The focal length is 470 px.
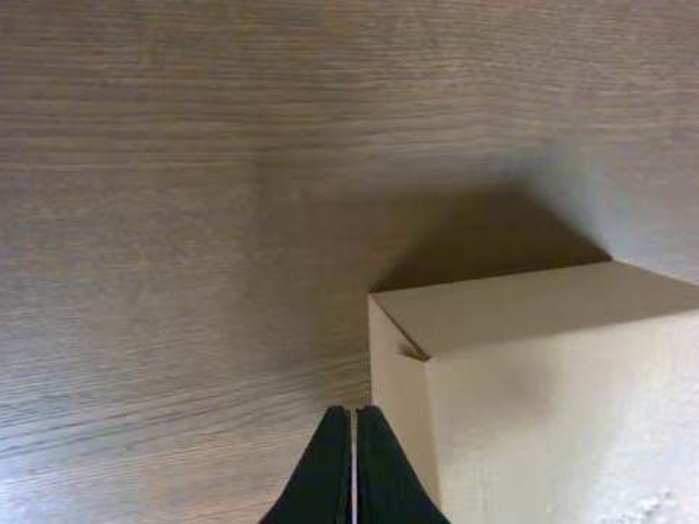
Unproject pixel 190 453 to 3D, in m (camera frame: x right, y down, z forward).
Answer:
(-0.102, 0.123, 0.304)

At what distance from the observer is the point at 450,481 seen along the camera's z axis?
0.226m

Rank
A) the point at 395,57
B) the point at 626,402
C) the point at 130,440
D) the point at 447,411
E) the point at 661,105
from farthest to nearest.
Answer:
the point at 661,105 > the point at 130,440 > the point at 395,57 > the point at 626,402 > the point at 447,411

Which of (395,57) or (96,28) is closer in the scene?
(96,28)

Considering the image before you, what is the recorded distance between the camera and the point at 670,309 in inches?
9.77

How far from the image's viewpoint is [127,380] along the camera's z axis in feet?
0.926

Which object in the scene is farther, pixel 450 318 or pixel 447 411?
pixel 450 318

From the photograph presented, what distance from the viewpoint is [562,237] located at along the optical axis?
0.329 meters

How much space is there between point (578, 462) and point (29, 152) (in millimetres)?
326

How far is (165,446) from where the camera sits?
298 mm

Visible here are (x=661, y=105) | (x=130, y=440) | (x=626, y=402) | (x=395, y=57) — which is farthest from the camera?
(x=661, y=105)

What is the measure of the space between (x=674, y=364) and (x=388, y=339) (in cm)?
15.3

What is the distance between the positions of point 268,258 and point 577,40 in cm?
23.9

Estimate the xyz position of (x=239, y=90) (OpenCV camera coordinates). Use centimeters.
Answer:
(-5.9, -9.3, 25.7)

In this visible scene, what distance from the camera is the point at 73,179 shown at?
249mm

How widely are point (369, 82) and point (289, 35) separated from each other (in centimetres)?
5.0

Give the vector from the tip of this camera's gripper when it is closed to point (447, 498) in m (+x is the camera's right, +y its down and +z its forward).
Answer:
(0.046, 0.082, 0.133)

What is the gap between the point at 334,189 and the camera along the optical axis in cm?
28.3

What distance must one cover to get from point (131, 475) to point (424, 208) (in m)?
0.249

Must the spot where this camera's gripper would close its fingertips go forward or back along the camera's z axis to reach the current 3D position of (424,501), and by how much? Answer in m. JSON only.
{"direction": "back", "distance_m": 0.036}

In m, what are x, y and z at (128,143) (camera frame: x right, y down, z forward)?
(-0.116, -0.063, 0.251)

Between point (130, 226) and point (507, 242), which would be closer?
point (130, 226)

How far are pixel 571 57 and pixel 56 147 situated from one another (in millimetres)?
306

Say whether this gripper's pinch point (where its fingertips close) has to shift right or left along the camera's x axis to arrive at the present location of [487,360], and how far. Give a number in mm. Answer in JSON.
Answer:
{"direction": "right", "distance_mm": 62}

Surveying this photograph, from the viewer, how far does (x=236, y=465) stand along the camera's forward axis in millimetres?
314

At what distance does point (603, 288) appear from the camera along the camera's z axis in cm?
28.5

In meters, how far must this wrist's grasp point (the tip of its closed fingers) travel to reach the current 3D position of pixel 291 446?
0.245
